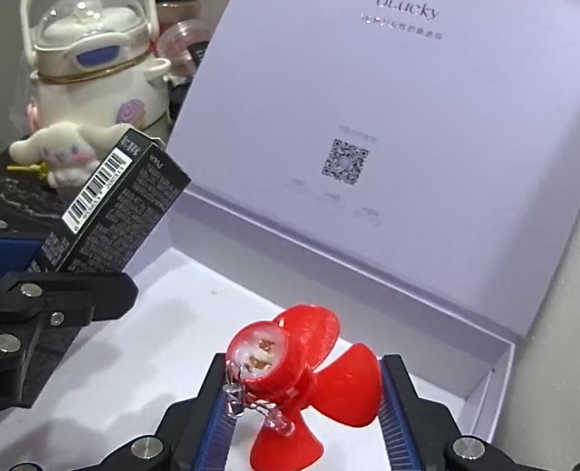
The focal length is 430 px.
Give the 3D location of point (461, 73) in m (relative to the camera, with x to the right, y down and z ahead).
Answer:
(0.081, -0.078, 0.183)

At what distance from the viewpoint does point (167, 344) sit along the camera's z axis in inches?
8.98

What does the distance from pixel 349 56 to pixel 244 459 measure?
0.205 meters

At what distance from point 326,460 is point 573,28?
0.797 ft

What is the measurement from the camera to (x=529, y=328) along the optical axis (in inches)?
6.65

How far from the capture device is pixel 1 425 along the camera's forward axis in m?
0.177

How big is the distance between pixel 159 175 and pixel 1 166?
0.346 metres

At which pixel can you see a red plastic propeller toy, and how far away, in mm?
(296, 362), 101 mm

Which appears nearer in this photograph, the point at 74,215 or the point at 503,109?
the point at 74,215

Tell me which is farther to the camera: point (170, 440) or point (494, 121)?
point (494, 121)

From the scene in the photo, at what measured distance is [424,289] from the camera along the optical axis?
0.622 feet

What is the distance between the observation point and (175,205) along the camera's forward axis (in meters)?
0.259

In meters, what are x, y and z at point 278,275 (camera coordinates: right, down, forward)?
(-0.006, 0.022, 0.237)

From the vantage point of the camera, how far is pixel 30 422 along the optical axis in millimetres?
182

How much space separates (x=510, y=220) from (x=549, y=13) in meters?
0.109

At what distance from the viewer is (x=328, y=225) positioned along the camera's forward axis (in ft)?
0.686

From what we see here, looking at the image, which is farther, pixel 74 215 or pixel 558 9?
pixel 558 9

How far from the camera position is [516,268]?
0.172 metres
